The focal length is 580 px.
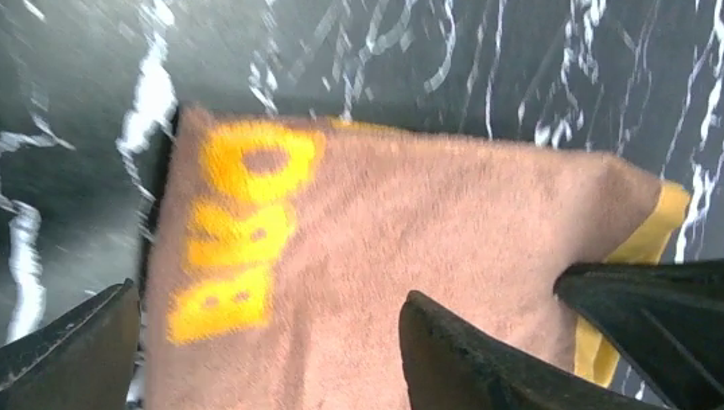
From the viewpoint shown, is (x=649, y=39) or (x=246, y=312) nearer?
(x=246, y=312)

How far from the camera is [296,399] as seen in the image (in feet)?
0.706

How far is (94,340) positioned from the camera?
108 mm

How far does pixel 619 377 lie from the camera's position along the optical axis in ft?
1.241

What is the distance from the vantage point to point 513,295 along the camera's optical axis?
27.6 cm

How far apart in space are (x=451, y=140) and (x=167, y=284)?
0.382ft

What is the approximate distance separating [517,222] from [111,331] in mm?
184

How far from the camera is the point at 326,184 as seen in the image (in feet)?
0.641

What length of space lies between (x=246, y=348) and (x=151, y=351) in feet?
0.110

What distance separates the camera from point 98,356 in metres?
0.110

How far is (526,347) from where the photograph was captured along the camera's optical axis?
0.293 meters

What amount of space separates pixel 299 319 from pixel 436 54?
110 mm

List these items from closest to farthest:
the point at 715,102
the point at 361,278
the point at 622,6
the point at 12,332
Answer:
the point at 12,332, the point at 361,278, the point at 622,6, the point at 715,102

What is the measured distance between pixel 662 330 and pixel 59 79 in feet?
0.850

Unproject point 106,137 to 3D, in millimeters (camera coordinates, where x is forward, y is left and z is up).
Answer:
(163, 75, 20)

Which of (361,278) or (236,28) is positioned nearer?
(236,28)

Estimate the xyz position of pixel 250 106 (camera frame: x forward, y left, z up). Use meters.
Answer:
(0.187, 0.036, 0.032)

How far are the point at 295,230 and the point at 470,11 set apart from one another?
4.18 inches

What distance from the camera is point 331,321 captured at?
0.217m

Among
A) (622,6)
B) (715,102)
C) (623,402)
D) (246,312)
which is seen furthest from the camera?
(715,102)

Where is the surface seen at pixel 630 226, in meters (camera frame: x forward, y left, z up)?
(0.288, -0.122, -0.010)

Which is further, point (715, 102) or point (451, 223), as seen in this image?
point (715, 102)

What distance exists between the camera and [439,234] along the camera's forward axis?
0.771 ft
